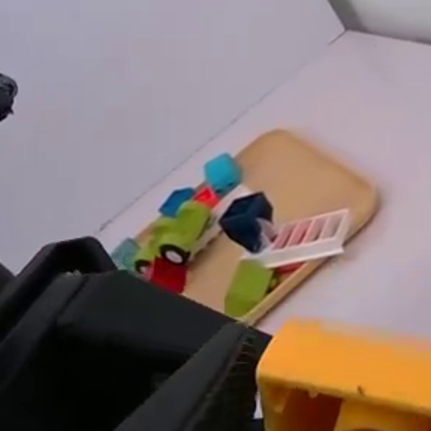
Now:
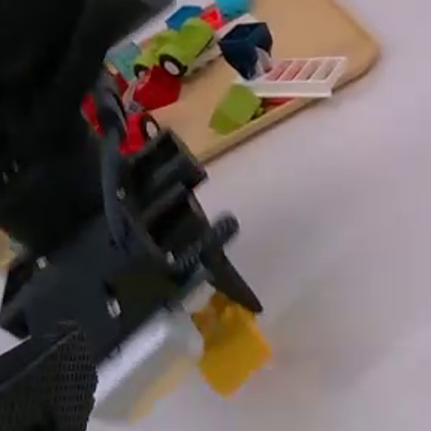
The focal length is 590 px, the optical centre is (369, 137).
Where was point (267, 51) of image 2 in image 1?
[268, 220]
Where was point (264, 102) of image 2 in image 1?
[276, 273]
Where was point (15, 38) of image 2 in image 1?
moved
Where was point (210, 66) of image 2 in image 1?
[212, 246]
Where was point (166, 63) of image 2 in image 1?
[168, 253]
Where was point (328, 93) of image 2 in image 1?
[339, 249]
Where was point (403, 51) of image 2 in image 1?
[403, 189]
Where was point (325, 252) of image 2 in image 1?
hidden
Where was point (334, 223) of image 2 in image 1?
hidden
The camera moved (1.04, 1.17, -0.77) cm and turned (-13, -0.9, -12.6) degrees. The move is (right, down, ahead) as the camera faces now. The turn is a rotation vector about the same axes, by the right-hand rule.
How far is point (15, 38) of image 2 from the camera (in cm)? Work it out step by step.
Match in image 1: it moved, so can't triangulate
Estimated depth ≈ 19.2 cm
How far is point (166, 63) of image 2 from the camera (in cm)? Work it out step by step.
Match in image 1: (168, 253)
Lens distortion: small
With the camera's turn undone = (168, 253) rotated by (13, 0.9, 12.6) degrees = (175, 74)
Disparity in y = 74 - 63 = 11 px
Pixels from centre = 74 - 137 = -63 px
Depth = (focal length · move down - pixels from centre · move ahead) / disparity = (590 · 1.17 - (-63) · (-0.77)) / 11 = (690.3 - 48.51) / 11 = 641.79 / 11 = 58.3 cm
